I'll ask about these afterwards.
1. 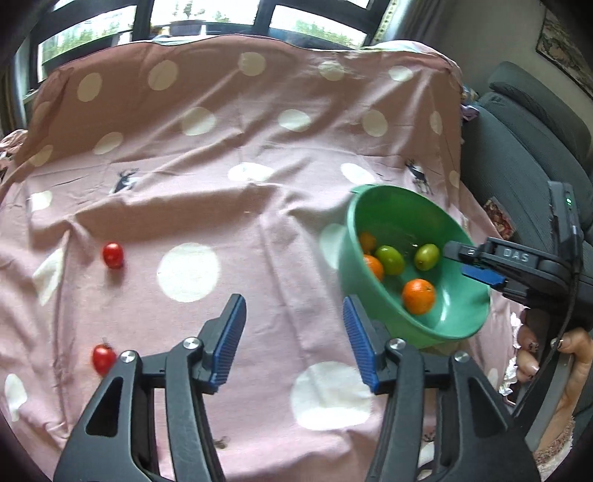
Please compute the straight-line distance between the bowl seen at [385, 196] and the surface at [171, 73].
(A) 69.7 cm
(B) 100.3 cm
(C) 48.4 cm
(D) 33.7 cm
C
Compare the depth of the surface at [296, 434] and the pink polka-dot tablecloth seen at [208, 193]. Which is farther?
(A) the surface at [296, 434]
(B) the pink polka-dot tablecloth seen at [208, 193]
B
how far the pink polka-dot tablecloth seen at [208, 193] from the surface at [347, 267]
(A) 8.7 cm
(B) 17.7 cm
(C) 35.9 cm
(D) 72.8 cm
B
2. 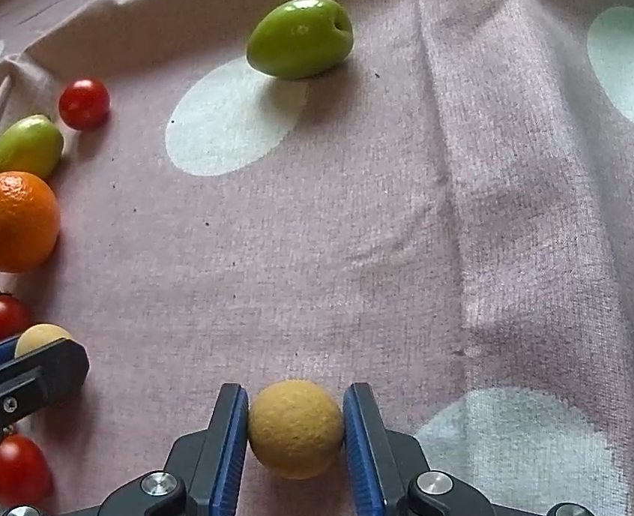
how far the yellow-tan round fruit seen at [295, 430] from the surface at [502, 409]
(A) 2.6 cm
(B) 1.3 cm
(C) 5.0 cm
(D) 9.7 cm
C
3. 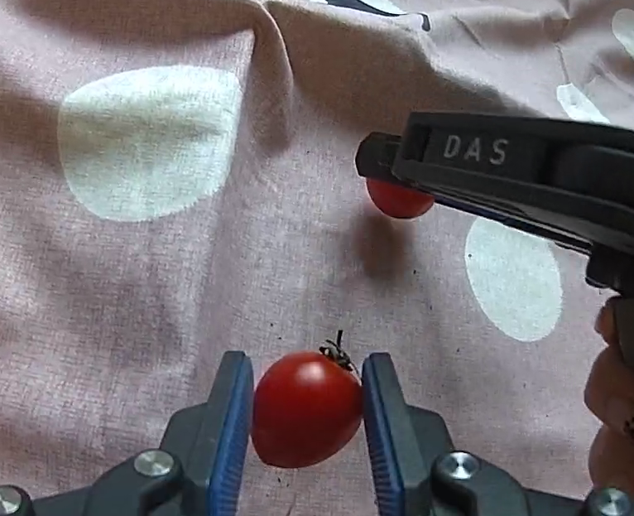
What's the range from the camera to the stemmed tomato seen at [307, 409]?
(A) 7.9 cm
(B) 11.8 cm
B
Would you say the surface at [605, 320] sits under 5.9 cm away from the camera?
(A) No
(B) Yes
A
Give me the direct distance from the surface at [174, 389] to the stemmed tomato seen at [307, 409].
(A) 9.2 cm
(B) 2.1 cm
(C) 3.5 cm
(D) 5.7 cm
C
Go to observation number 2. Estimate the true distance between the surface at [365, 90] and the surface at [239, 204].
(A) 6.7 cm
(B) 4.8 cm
A
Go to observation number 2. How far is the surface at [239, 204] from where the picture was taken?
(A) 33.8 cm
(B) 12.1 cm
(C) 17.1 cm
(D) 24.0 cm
C
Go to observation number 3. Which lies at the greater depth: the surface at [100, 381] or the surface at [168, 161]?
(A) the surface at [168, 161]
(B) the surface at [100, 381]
A
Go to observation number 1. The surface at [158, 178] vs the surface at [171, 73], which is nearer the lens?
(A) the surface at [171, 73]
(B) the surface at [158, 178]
B
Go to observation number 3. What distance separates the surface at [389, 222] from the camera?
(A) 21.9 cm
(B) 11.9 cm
A
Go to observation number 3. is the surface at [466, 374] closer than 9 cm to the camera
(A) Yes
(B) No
B
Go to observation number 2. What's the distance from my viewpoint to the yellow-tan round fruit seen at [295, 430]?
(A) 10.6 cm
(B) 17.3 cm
A
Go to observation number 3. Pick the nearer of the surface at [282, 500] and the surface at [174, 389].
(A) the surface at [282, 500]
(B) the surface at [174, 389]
B
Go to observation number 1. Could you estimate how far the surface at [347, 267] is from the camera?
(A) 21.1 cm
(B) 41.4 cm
A
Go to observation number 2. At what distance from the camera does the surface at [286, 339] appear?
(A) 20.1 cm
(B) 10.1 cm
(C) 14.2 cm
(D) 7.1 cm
C
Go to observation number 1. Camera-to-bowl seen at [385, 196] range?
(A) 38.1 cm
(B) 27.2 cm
B
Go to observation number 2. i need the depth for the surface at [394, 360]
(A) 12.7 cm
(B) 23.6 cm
A
